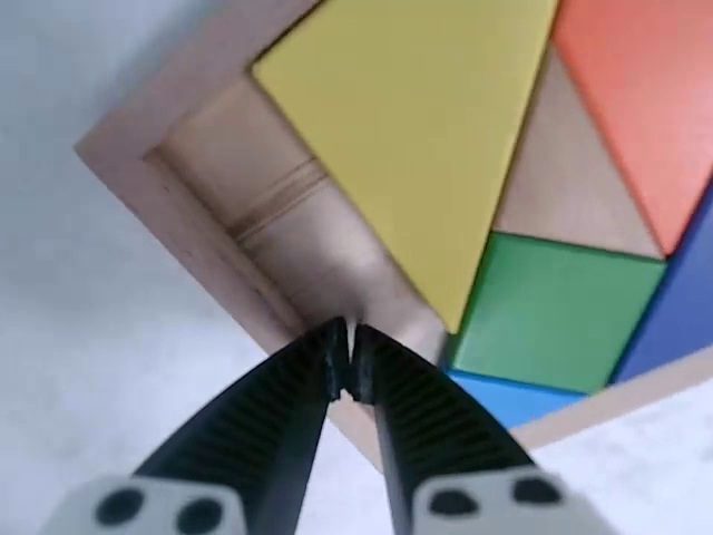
Operator: What depth would a depth sensor at the camera report for the green square?
A. 0.036 metres
B. 0.072 metres
C. 0.145 metres
Robot: C
Operator: I'd like to know the width of the green square.
A. 0.050 metres
B. 0.094 metres
Robot: A
